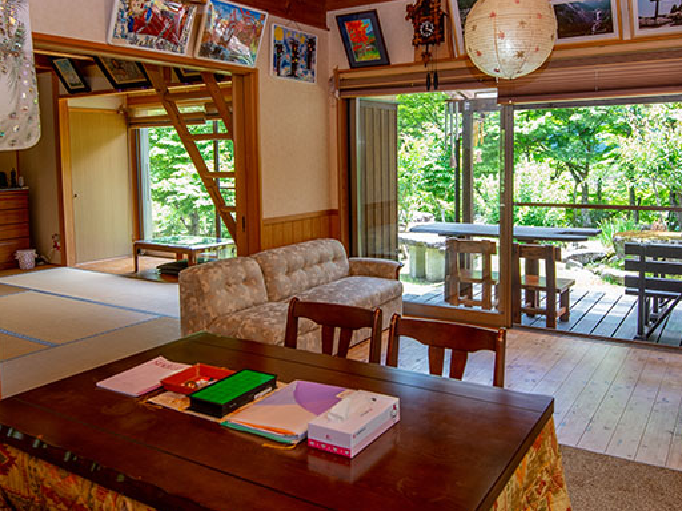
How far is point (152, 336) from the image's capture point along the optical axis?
5.14m

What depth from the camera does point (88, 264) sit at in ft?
27.7

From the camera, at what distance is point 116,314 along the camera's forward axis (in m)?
5.82

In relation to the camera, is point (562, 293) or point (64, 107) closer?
point (562, 293)

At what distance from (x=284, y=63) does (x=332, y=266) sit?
1.72m

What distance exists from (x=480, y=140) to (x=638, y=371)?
6.85 ft

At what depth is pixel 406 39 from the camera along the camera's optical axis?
195 inches

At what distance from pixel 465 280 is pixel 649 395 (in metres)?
1.82

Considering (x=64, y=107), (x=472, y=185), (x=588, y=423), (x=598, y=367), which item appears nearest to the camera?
(x=588, y=423)

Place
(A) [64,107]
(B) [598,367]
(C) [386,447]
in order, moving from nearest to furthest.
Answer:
1. (C) [386,447]
2. (B) [598,367]
3. (A) [64,107]

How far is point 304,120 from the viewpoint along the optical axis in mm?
5190

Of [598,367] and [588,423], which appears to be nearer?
[588,423]

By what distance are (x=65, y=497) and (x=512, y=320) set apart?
4099mm

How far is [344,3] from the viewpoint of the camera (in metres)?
5.19

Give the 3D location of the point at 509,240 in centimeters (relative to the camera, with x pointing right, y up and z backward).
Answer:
(135, 14, -486)

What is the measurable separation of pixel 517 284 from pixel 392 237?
122 centimetres

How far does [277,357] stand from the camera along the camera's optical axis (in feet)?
7.20

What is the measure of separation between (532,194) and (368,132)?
61.4 inches

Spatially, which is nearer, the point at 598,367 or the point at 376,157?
the point at 598,367

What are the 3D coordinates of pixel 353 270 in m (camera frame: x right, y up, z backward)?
(0.11, -0.11, -5.12)

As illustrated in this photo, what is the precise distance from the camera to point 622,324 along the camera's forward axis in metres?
5.11

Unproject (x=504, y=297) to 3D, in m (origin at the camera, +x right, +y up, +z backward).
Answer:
(1.32, -0.32, -4.94)

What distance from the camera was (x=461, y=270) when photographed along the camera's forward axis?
5197 millimetres
